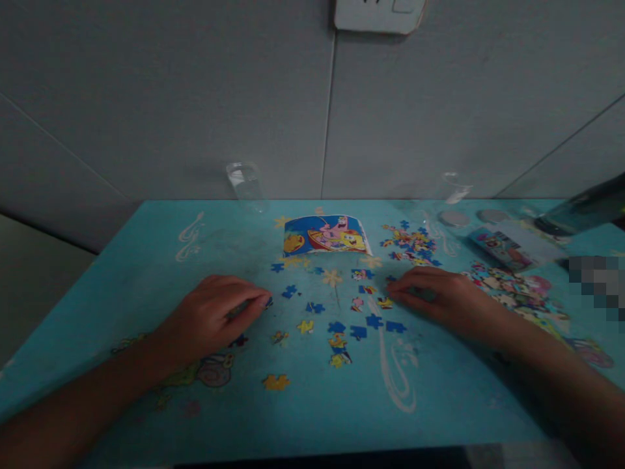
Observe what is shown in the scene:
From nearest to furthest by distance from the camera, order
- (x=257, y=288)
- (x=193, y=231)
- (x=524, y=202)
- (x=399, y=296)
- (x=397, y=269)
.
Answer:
(x=257, y=288) → (x=399, y=296) → (x=397, y=269) → (x=193, y=231) → (x=524, y=202)

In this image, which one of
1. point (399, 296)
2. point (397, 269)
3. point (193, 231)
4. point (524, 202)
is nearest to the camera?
point (399, 296)

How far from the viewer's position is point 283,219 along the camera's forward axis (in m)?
0.40

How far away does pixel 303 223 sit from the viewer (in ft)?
1.20

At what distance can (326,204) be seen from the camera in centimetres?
43.5

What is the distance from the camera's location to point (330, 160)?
39.2 cm

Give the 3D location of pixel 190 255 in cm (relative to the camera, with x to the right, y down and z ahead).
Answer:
(-20.0, 4.6, 33.4)

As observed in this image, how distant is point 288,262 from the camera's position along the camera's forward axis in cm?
32.8

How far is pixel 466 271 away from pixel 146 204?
2.026ft

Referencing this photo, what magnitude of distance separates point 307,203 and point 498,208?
418 mm

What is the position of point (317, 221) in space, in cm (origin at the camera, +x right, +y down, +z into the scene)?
(0.9, -3.1, 36.3)

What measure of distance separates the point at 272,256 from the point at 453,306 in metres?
0.26

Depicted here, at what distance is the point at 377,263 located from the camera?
33.1 centimetres

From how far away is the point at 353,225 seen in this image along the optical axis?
0.37m

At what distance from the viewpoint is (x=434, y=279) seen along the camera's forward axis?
239mm

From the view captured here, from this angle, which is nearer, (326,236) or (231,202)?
(326,236)

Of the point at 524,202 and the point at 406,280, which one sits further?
the point at 524,202

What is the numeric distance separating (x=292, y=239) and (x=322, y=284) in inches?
4.31

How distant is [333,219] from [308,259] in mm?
107

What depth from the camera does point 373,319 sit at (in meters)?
0.27

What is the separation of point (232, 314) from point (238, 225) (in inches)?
8.78

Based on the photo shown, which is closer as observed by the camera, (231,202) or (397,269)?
(397,269)

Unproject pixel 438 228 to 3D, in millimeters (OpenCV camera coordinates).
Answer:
(245, -16, 388)
